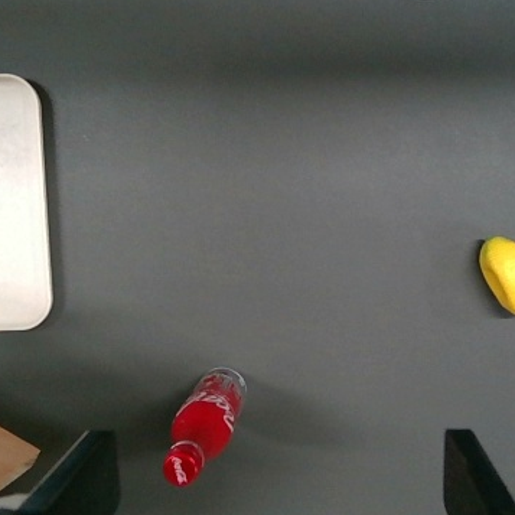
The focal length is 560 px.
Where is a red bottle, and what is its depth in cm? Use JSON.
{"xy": [205, 421], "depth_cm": 47.3}
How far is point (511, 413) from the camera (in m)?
0.607
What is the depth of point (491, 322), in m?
0.601
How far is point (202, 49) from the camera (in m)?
0.583
